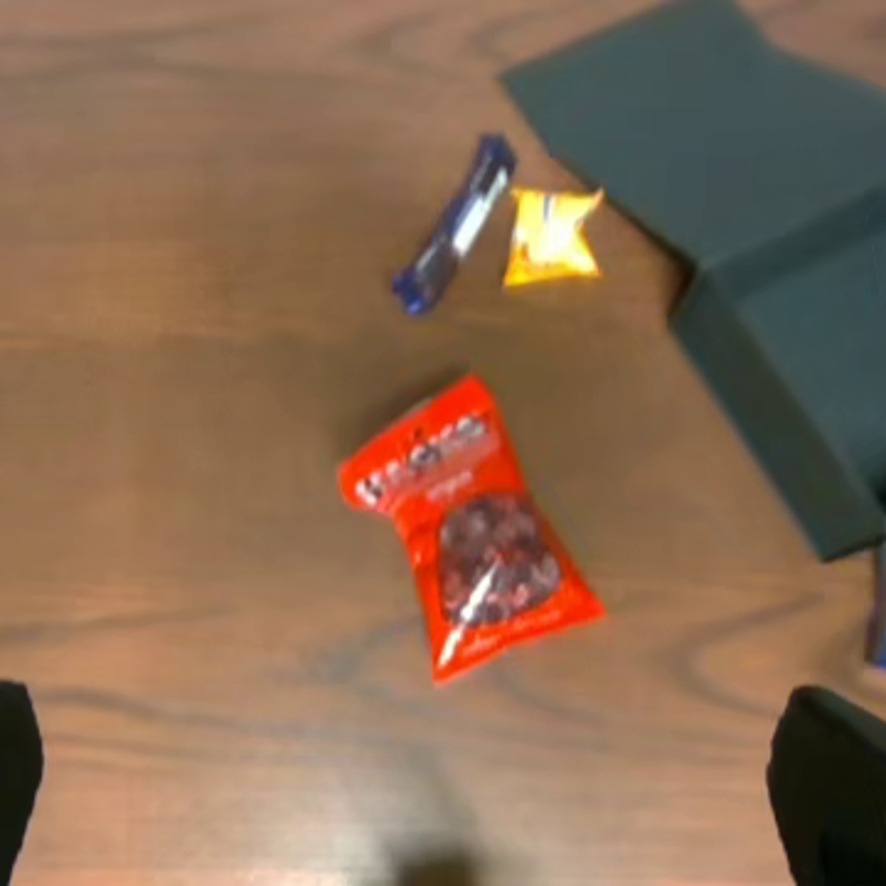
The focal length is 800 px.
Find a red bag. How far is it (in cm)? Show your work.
Location: (431, 476)
Endpoints: (401, 420), (516, 640)
Span in the image = sqrt((516 - 401)^2 + (640 - 420)^2) = 248 px
Actual span ≈ 14.7 cm
Depth = focal length * actual span / span in the image = 800 * 14.7 / 248 = 47.4 cm
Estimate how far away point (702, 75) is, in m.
0.608
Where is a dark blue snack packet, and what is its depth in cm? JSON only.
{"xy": [422, 284], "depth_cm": 53.2}
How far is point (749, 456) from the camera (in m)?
0.514
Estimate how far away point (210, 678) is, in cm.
48.7
